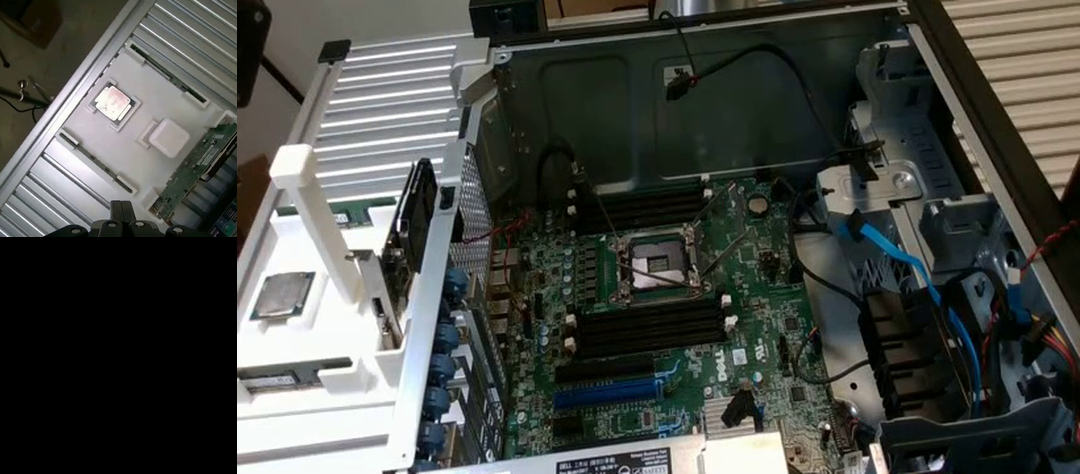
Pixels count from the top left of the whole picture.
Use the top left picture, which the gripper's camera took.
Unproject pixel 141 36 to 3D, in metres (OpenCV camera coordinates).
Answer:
(0.037, -0.131, 0.357)

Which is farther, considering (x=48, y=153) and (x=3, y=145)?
(x=3, y=145)

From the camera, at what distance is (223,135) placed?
11.01 inches

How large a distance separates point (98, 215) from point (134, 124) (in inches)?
6.15

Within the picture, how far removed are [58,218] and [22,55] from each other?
113.9 cm

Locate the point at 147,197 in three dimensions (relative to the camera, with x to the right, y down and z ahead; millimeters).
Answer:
(43, 117, 321)

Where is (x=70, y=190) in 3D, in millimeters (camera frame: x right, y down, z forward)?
(-78, 116, 345)

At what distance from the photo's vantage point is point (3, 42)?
125.4 cm

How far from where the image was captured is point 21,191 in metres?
0.345

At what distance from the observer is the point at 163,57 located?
359mm

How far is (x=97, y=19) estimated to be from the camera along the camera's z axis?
1.239 metres

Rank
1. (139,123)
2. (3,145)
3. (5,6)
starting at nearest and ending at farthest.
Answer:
(139,123) → (5,6) → (3,145)

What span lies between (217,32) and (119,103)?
193mm

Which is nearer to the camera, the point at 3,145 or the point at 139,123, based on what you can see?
the point at 139,123

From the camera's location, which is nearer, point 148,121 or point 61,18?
point 148,121

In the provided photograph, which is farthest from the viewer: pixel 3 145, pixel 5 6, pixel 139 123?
pixel 3 145

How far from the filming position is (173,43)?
13.99 inches

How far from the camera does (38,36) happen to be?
1111 millimetres

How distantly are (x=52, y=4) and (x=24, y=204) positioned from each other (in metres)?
1.017

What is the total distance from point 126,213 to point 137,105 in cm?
21.9

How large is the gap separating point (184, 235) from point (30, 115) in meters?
1.226

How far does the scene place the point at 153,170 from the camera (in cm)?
33.4

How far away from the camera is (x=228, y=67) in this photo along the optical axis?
352mm
